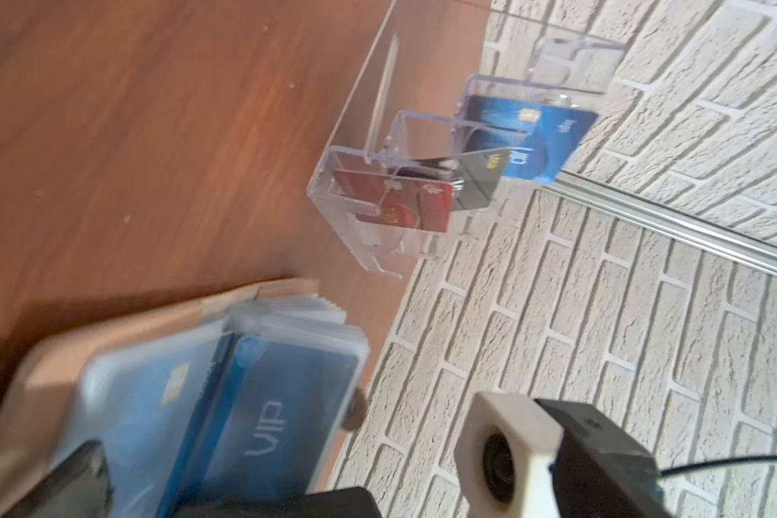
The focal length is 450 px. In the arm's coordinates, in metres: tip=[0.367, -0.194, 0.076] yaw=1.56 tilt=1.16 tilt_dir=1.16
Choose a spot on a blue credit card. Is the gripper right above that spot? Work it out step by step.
Blue credit card: at (553, 128)
Going straight down, the gripper lands at: (139, 344)
Gap right in the image ≈ 0.164 m
Gap up in the image ≈ -0.031 m, after correcting for the viewing angle (in raw pixels, the point is above the landing spot)
Image right, in the arm's axes = (cos(yaw), sin(yaw)) = (cos(1.56), sin(1.56)) = (0.011, 1.000)
Image up, in the arm's axes = (-sin(yaw), cos(yaw)) = (-1.000, 0.011)
Move = gap right × image right + gap up × image up = 0.164 × (0.011, 1.000) + (-0.031) × (-1.000, 0.011) = (0.033, 0.164) m
Goal = tip + move = (0.367, -0.194) + (0.033, 0.164) = (0.400, -0.030) m
Length of the move = √(0.033² + 0.164²) = 0.167 m
Lined up (within 0.02 m)? 0.167 ≥ 0.02, so no
